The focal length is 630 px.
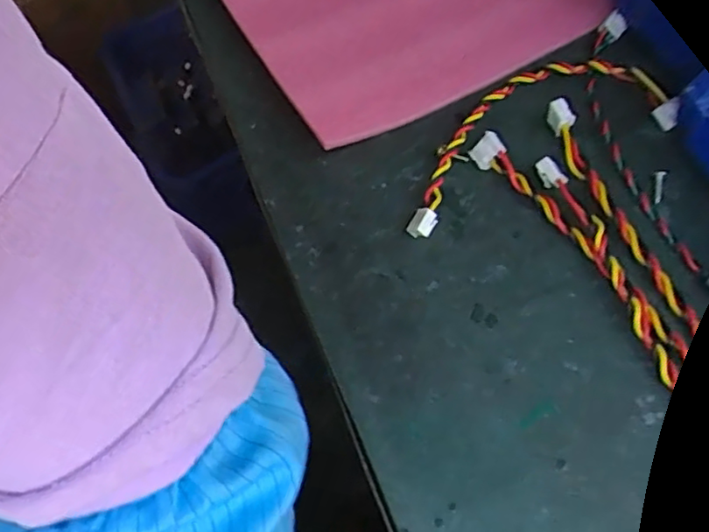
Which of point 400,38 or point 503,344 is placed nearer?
point 503,344

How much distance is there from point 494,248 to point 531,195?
38 millimetres

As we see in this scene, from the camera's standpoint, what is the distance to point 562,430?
11.70 inches

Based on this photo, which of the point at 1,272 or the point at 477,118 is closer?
the point at 1,272

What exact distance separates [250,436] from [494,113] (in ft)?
0.85

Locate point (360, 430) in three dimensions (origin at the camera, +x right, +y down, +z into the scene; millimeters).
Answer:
(3, 81, 307)

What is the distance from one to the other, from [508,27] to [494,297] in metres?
0.19

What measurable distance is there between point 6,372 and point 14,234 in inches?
1.22

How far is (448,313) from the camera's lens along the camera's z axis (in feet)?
1.09

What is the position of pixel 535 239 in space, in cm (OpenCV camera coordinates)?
(9.9, -1.5, 34.3)

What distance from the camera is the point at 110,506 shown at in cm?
17.8

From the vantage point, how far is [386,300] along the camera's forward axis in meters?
0.34

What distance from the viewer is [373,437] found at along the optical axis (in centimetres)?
30.6

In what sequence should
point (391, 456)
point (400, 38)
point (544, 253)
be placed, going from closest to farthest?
1. point (391, 456)
2. point (544, 253)
3. point (400, 38)

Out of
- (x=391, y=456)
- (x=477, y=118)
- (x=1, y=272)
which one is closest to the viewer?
(x=1, y=272)

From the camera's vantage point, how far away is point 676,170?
13.57 inches

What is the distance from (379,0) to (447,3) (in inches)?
2.12

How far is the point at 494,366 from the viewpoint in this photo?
12.46 inches

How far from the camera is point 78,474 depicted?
0.16m

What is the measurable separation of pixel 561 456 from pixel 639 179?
159mm

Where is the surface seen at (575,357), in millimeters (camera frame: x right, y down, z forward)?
(110, 46, 312)

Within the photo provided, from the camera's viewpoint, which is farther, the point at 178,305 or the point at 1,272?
the point at 178,305

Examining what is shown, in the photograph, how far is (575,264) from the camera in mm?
334
